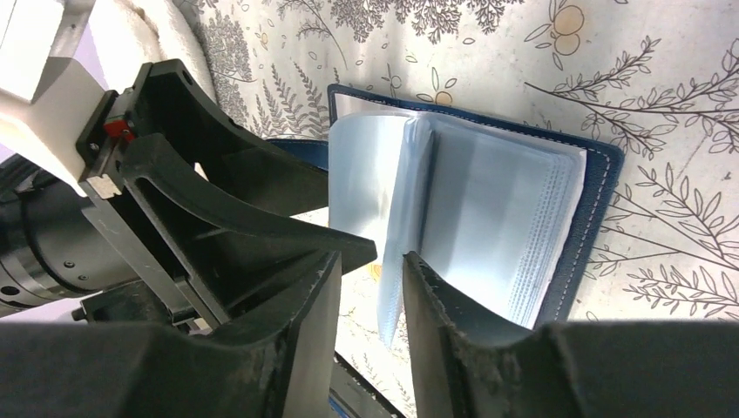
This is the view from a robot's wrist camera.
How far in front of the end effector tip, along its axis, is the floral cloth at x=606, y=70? 0.040 meters
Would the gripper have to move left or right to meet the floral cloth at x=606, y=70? right
